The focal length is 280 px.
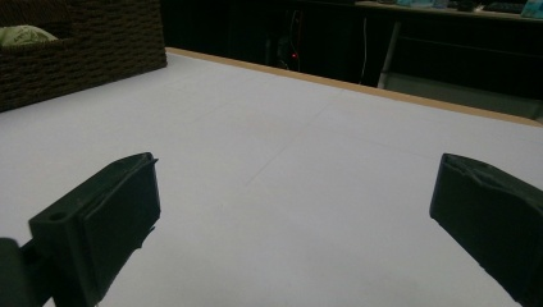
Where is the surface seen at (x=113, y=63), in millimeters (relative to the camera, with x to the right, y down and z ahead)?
(-244, -139, 427)

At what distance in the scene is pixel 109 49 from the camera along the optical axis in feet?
1.362

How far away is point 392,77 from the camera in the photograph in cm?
156.0

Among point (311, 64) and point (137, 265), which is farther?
point (311, 64)

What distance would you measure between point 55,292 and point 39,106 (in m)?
0.397

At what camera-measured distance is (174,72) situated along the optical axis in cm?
48.9

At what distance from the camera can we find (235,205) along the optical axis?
217 mm

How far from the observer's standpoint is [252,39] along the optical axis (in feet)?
5.224

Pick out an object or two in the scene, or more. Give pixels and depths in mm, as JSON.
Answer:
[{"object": "basket", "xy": [77, 44], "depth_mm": 379}]

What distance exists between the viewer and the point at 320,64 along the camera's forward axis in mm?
1812

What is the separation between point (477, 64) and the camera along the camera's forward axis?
1355 mm

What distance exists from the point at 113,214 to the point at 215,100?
0.338 m

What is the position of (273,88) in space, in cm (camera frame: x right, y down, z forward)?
(0.4, -10.1, 43.8)

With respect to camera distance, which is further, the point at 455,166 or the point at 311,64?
the point at 311,64

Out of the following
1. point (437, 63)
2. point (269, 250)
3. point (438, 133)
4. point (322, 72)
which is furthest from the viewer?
point (322, 72)

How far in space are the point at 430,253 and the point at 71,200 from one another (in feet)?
0.671

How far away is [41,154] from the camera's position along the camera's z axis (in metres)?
0.265

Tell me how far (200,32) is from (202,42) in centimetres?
4.9
